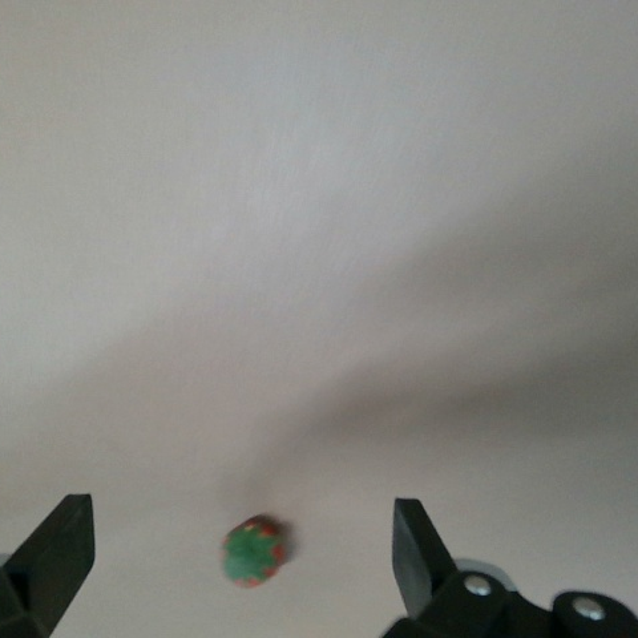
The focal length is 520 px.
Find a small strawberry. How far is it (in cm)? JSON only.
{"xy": [253, 549], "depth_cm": 26.7}
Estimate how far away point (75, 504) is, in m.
0.139
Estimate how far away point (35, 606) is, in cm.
11.5
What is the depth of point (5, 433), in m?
0.315
